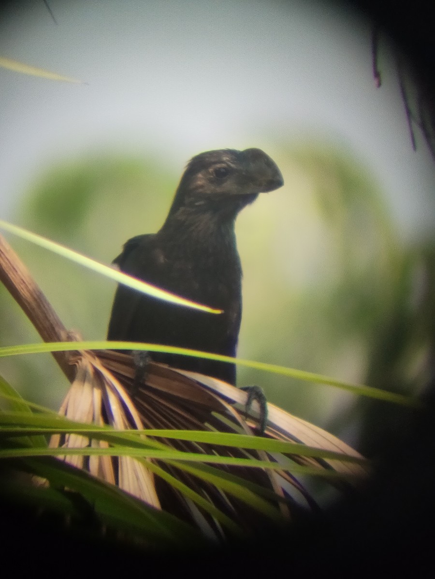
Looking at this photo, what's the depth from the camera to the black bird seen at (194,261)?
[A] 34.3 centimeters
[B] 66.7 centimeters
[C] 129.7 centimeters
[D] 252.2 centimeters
[A]
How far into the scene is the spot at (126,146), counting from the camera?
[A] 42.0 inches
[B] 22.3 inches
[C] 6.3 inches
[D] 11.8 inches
[D]
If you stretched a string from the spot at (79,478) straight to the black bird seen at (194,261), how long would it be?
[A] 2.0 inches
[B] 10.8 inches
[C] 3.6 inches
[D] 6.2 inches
[D]
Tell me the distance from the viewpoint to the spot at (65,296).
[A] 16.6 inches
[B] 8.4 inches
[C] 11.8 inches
[C]
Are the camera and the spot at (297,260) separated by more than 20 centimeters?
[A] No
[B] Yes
[B]
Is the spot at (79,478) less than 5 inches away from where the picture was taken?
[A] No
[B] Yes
[A]
